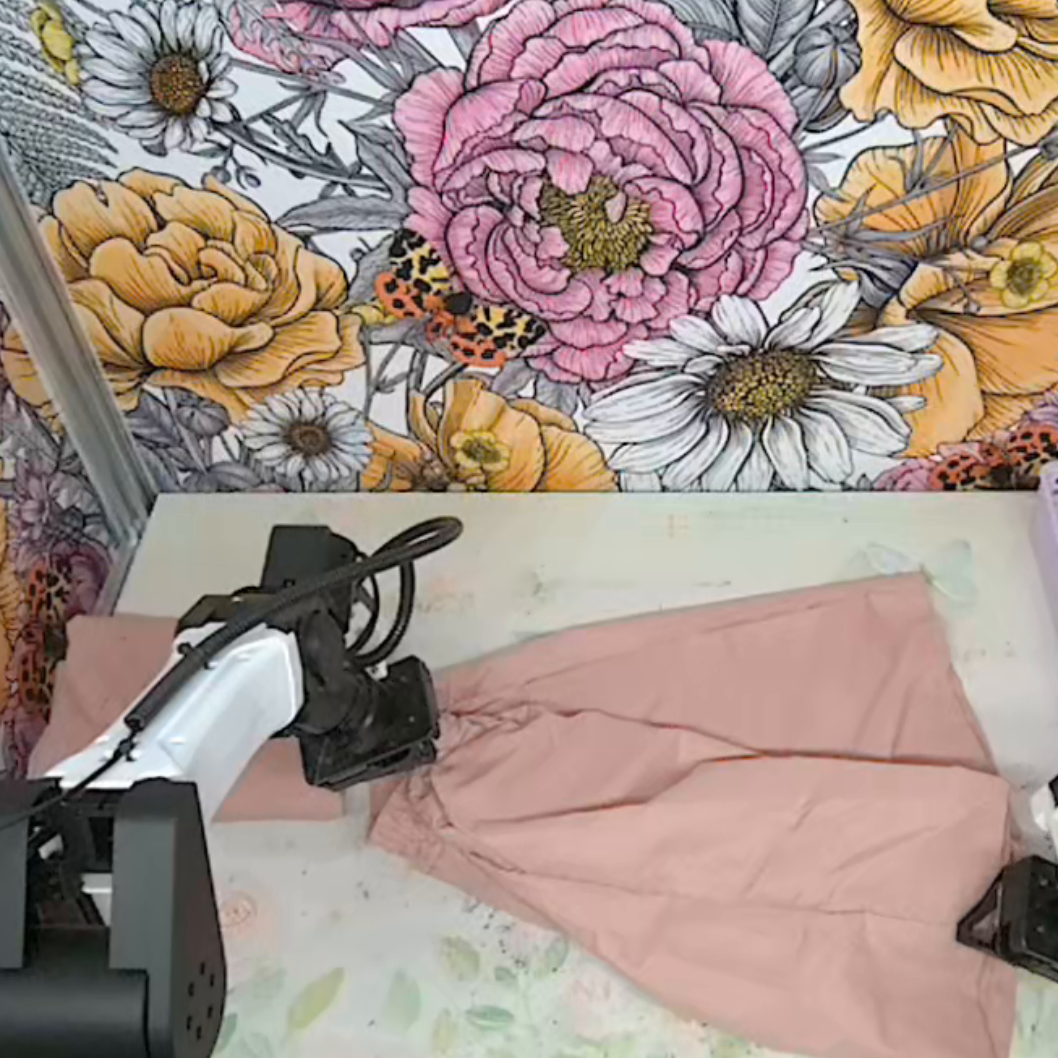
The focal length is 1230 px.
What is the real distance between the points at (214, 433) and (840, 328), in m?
0.618
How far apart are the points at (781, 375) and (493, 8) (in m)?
0.413
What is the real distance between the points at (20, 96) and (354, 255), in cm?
27.1
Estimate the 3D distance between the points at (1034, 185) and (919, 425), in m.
0.262
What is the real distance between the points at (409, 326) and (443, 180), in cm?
15.2
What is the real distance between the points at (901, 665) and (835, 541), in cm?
17.9
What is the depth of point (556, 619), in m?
1.151
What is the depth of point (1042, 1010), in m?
0.908
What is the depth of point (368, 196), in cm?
101.9
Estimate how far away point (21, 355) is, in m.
1.076
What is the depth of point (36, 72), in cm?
93.8
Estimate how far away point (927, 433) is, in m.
1.215
